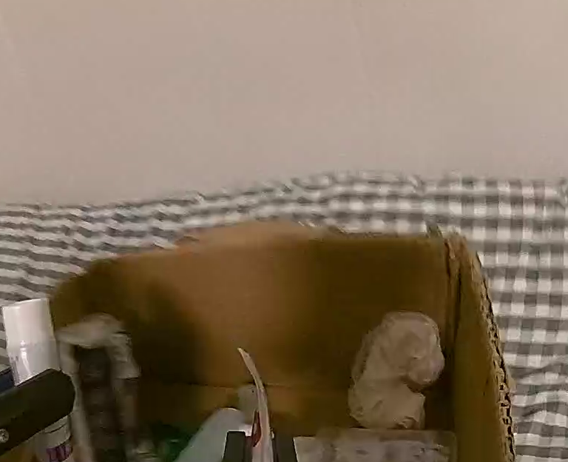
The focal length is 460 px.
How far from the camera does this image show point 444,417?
0.246 meters

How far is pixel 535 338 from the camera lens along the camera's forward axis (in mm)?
288

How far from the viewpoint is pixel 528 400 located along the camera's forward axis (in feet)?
0.908

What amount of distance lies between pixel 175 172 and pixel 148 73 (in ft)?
0.352

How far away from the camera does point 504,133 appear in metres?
0.351

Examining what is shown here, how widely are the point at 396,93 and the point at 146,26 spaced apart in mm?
224

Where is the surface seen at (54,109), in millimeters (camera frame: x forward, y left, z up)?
(454, 246, 144)

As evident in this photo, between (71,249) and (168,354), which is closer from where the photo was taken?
(168,354)

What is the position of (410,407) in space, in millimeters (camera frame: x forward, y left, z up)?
(247, -75, -100)

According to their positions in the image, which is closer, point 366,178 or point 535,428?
point 535,428

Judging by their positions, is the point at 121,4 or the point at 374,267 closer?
the point at 374,267

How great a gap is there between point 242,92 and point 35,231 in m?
0.290

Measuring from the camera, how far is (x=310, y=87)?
38.0 centimetres

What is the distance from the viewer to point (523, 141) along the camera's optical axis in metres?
0.349

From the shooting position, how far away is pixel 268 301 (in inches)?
11.09

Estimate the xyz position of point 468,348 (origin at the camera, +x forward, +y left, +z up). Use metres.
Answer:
(0.226, -0.099, -0.058)

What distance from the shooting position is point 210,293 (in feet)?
0.943

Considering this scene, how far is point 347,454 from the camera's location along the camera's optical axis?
222 mm

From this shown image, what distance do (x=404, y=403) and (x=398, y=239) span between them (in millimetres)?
95

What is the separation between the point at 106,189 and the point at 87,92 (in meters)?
0.118

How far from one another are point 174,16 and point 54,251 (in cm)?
27.3
